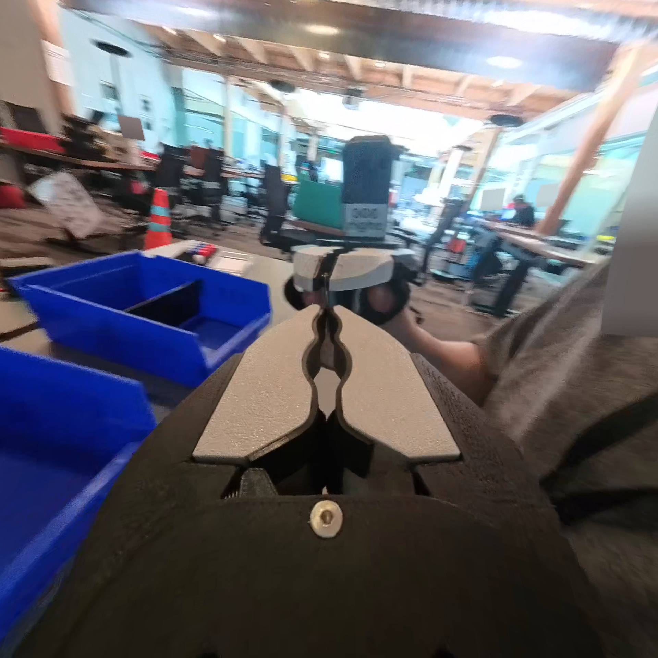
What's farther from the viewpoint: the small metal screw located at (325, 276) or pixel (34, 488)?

pixel (34, 488)

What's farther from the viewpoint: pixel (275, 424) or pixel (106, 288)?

pixel (106, 288)

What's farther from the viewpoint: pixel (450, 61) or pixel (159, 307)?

pixel (450, 61)

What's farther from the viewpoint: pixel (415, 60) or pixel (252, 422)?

pixel (415, 60)

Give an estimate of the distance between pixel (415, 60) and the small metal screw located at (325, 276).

around 4878 mm

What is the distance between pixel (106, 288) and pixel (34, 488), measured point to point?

around 354 mm

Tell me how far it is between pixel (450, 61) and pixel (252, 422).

around 4933 mm

